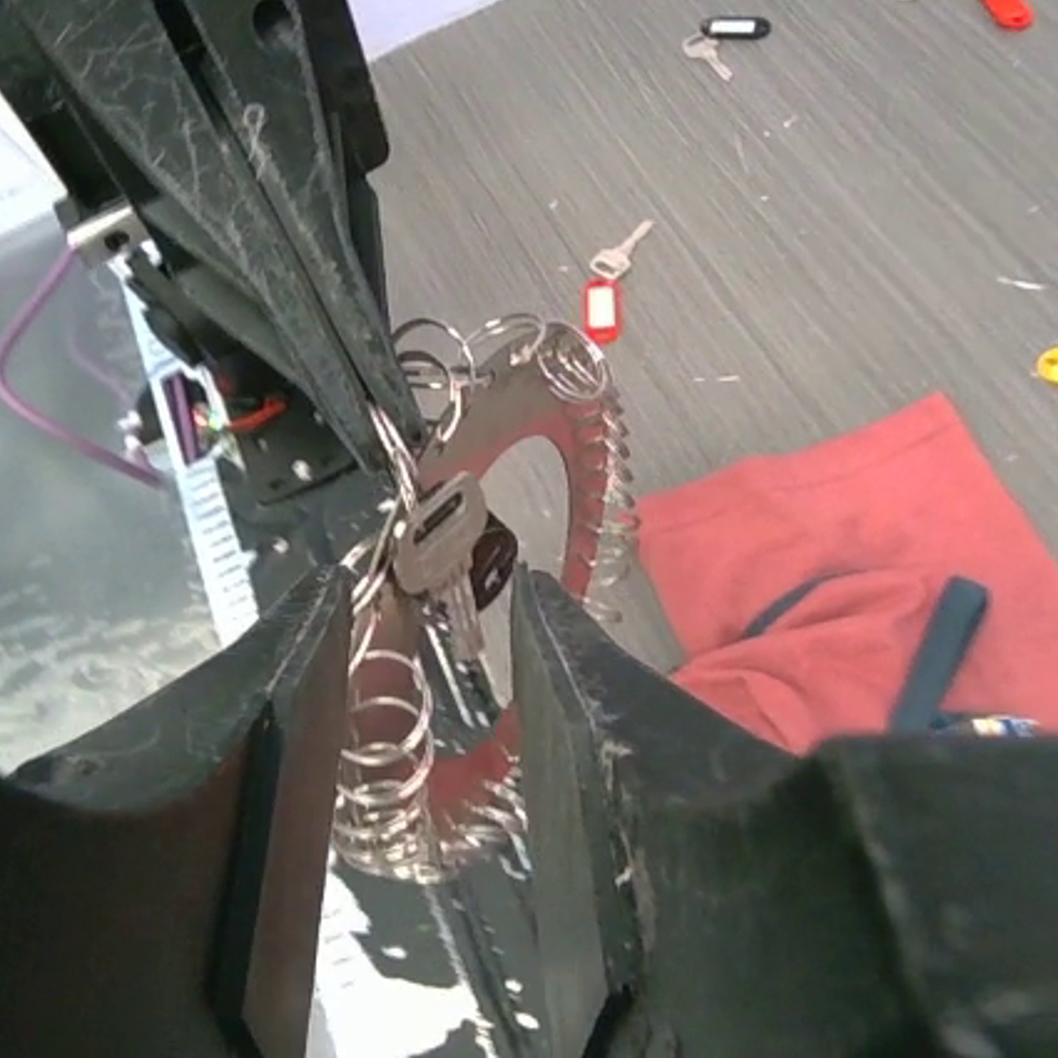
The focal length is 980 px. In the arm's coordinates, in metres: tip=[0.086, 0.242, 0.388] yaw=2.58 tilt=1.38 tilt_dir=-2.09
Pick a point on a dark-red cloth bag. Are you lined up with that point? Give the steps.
Dark-red cloth bag: at (894, 509)
Spot straight below the gripper: (620, 874)
Gap right in the picture ~ 0.158 m
Gap up in the picture ~ 0.171 m
Picture right, in the arm's axes = (cos(yaw), sin(yaw)) = (cos(2.58), sin(2.58)) = (-0.846, 0.533)
Picture up, in the arm's axes = (-sin(yaw), cos(yaw)) = (-0.533, -0.846)
Move = gap right * picture right + gap up * picture up = 0.158 * (-0.846, 0.533) + 0.171 * (-0.533, -0.846) = (-0.225, -0.060) m
New position = tip + move = (0.086, 0.242) + (-0.225, -0.060) = (-0.139, 0.182) m
Distance to move = sqrt((-0.225)**2 + (-0.060)**2) = 0.233 m
Lined up (within 0.02 m)? 0.233 >= 0.02, so no
